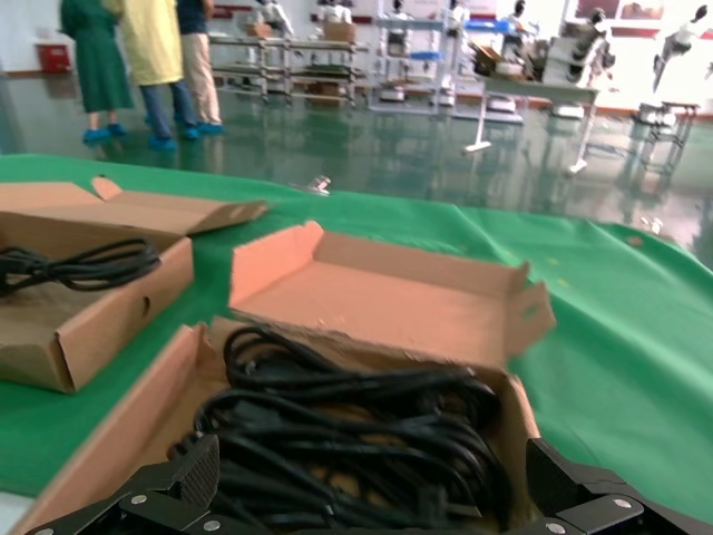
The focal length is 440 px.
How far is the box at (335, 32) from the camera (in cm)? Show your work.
True size ≈ 37.4 cm
Endpoints: (323, 32), (355, 32)
Size in the image = 355 − 323 = 32 px
Depth = focal length × true size / size in the image = 440 × 37.4 / 32 = 514.2 cm
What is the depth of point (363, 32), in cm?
505.1
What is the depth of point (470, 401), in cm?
29.6
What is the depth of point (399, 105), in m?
5.219
